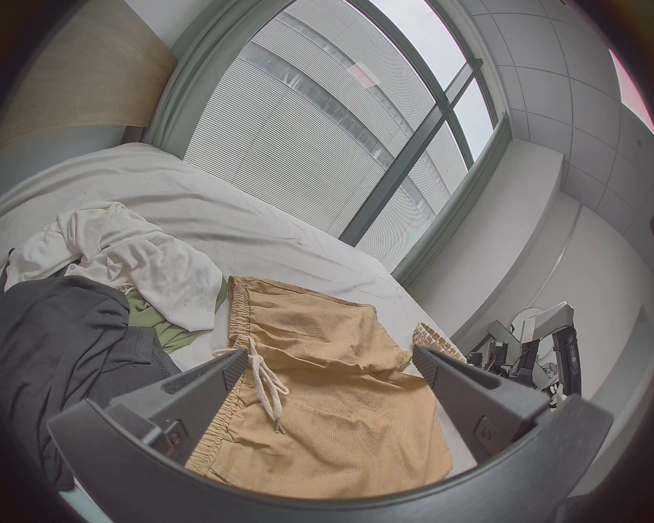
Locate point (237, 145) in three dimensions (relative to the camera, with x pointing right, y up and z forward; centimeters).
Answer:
(-52.3, 68.3, 85.0)

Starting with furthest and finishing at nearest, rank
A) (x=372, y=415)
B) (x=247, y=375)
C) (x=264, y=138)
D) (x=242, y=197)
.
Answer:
(x=264, y=138), (x=242, y=197), (x=372, y=415), (x=247, y=375)

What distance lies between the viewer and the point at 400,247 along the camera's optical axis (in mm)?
1755

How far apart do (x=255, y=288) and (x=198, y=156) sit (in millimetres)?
991

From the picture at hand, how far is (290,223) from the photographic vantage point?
0.91 m

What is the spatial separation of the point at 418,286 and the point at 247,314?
209.5cm

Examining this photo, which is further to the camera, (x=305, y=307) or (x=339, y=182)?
(x=339, y=182)

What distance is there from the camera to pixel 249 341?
204 mm

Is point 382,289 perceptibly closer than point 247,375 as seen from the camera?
No

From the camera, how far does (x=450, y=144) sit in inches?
52.37

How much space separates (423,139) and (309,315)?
5.261ft

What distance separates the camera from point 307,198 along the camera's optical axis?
1206mm

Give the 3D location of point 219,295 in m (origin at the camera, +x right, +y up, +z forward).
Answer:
(-0.180, -0.056, 0.265)

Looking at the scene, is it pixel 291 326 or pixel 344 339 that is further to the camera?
pixel 344 339

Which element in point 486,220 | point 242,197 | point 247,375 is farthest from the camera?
point 486,220

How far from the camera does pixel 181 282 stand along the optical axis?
21.1 cm

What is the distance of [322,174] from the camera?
115.5 cm

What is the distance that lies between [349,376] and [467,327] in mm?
2220

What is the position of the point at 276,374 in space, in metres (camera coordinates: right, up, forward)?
(-0.070, -0.155, 0.216)

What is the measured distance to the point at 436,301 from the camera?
1.77 meters

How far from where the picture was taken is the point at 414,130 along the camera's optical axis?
119.8cm

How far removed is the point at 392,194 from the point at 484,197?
1357mm

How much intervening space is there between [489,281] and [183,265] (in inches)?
88.35
